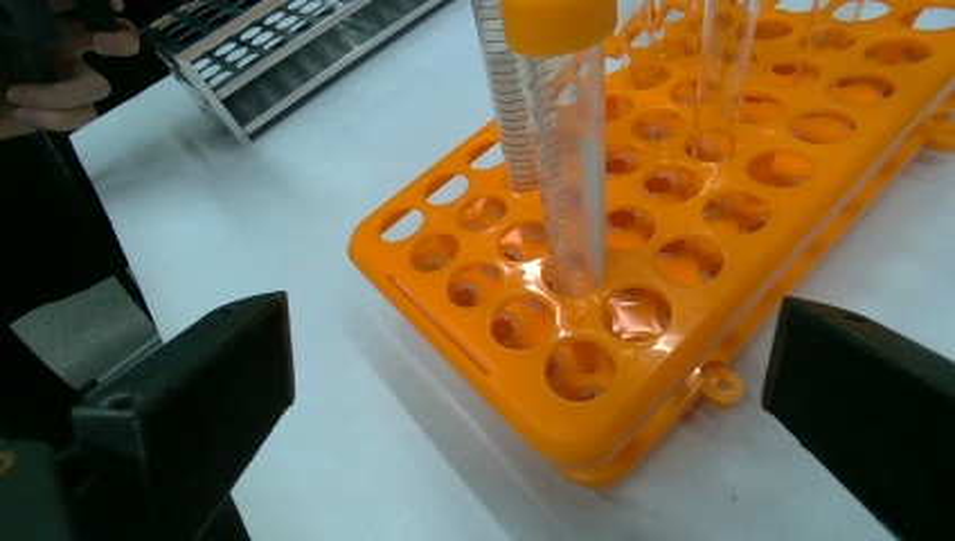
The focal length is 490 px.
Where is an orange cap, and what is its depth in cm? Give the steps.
Pixel: (552, 28)
Endpoints: (505, 28), (613, 28)
Size in the image = 613 - 505 = 108 px
Physical size ≈ 1.9 cm
Distance = focal length · physical size / size in the image = 490 · 1.9 / 108 = 8.6 cm
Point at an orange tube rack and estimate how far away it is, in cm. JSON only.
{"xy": [591, 368], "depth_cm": 13.1}
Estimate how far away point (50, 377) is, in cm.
45.7
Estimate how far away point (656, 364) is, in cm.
12.2
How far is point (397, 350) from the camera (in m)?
0.209
